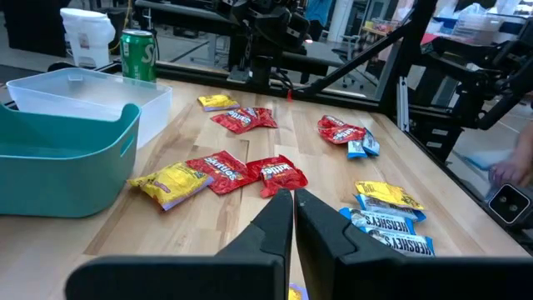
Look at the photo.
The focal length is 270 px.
### Find which of the red packet at [278, 172] and the yellow candy packet at [171, 184] is closer to the robot's fingertips.
The yellow candy packet

